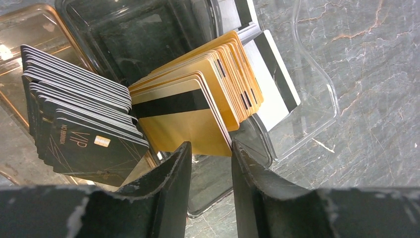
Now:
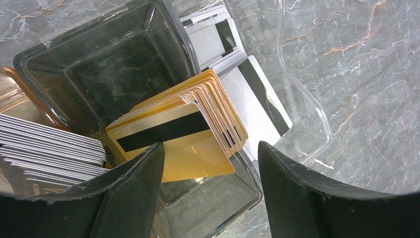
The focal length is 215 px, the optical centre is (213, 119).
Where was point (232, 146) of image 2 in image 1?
[248, 108]
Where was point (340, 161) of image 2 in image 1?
[340, 145]
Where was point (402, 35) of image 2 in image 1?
[407, 27]
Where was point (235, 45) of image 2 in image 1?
[251, 20]
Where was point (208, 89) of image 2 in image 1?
[230, 49]
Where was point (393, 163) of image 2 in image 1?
[390, 152]
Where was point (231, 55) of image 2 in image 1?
[247, 29]
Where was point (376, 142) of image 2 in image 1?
[375, 130]
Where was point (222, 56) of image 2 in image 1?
[238, 29]
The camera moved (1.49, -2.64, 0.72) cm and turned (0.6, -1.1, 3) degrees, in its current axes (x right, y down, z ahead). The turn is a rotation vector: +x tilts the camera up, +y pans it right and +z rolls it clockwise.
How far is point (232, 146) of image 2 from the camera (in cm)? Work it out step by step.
In image 1: (248, 108)
Lens distortion: small
With the camera's turn undone = (248, 108) rotated by (-0.6, 1.1, -3) degrees = (252, 108)
Shift in y = 108 - 146 = -38 px
Pixels from centre = 108 - 119 = -11 px
Depth = (focal length · move down - pixels from centre · move ahead) / shift = (215 · (-2.64) - (-11) · 0.72) / (-38) = (-567.6 - (-7.92)) / (-38) = -559.68 / (-38) = 14.7 cm
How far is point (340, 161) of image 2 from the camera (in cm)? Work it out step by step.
In image 1: (340, 145)
Lens distortion: small
With the camera's turn undone = (340, 145) rotated by (-0.6, 1.1, -3) degrees = (347, 141)
Shift in y = 141 - 161 = -20 px
Pixels from centre = 141 - 119 = 22 px
Depth = (focal length · move down - pixels from centre · move ahead) / shift = (215 · (-2.64) - 22 · 0.72) / (-20) = (-567.6 - 15.84) / (-20) = -583.44 / (-20) = 29.2 cm
